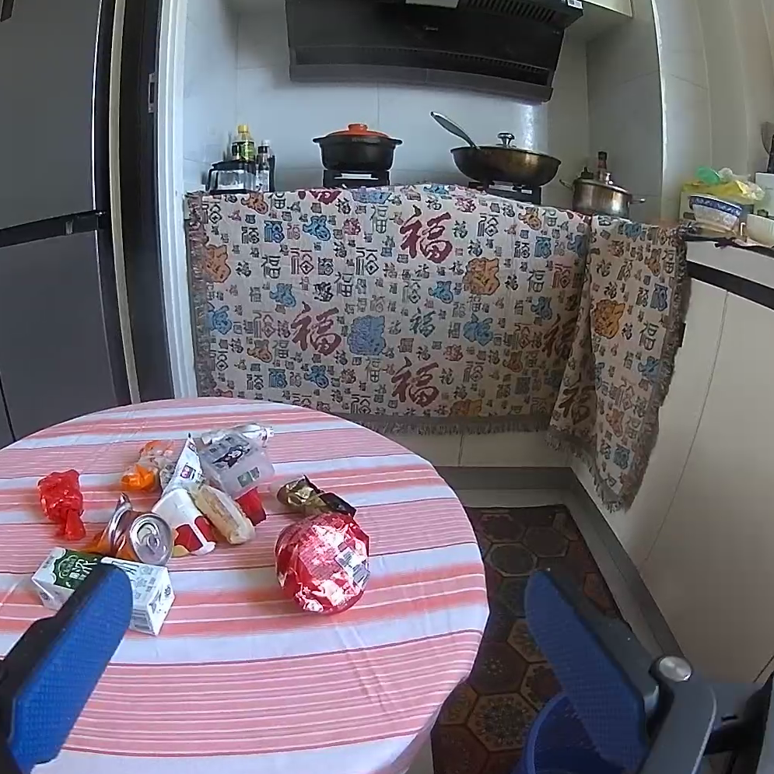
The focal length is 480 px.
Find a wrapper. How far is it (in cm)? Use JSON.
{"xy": [320, 551], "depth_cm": 38.3}
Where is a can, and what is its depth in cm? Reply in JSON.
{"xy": [151, 537], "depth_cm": 40.9}
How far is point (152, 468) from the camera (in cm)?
51.8
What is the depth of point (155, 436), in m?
0.646
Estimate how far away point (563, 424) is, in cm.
107.4
